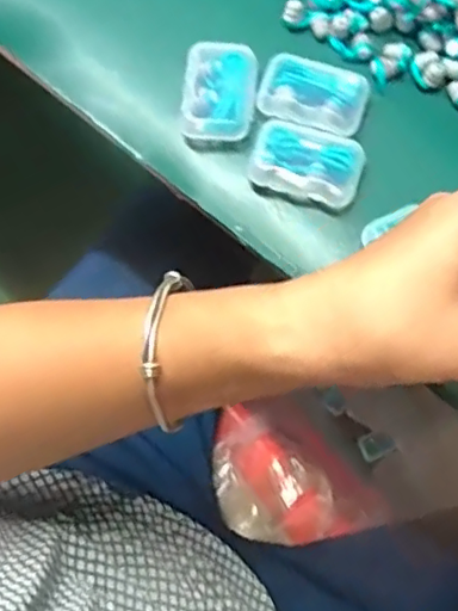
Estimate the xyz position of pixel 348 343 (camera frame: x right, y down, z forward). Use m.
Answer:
(0.041, 0.013, 0.232)

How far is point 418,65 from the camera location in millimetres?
339

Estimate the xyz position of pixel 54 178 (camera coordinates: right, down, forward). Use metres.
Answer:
(-0.311, -0.231, 1.232)

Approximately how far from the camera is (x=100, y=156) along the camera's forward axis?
1.222 metres

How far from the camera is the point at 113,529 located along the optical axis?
0.392 m

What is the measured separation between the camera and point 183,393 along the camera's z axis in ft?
0.863

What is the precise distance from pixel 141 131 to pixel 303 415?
28.79 inches

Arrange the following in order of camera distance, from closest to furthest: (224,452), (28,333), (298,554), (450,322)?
(450,322) < (28,333) < (298,554) < (224,452)

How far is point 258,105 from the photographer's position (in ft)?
1.119

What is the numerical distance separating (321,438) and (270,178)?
741mm

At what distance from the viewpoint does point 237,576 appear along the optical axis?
41.0 cm

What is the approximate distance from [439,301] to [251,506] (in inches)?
13.36

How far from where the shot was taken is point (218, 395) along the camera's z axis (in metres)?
0.265

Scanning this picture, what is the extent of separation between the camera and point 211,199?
0.341 m

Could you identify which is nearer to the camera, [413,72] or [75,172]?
[413,72]

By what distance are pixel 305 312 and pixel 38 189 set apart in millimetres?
1083

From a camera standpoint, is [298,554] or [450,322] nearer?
[450,322]

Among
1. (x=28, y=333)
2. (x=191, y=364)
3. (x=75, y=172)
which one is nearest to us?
(x=191, y=364)

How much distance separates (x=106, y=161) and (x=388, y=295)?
1.068 metres

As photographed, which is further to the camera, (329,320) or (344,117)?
(344,117)

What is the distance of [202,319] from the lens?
257 millimetres

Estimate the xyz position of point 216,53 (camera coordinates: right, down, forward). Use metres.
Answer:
(-0.007, -0.132, 0.342)

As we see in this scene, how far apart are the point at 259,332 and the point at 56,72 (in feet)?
0.682
